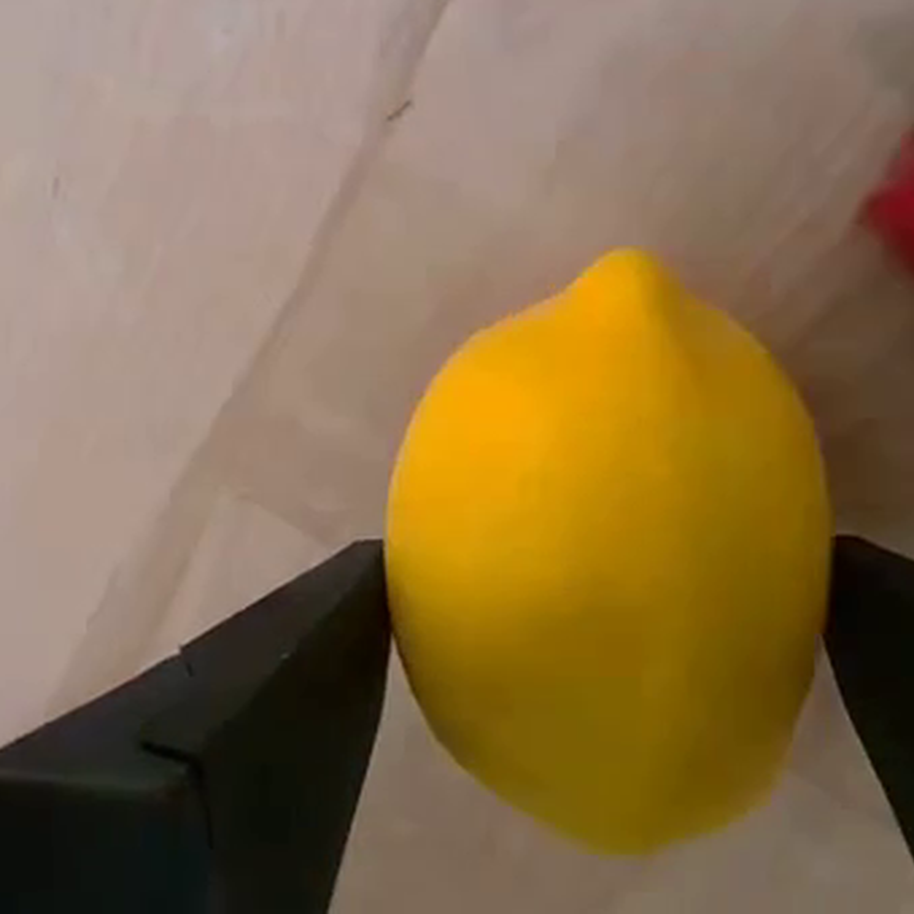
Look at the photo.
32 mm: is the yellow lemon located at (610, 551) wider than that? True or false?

True

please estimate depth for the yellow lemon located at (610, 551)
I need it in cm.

Approximately 8.4 cm

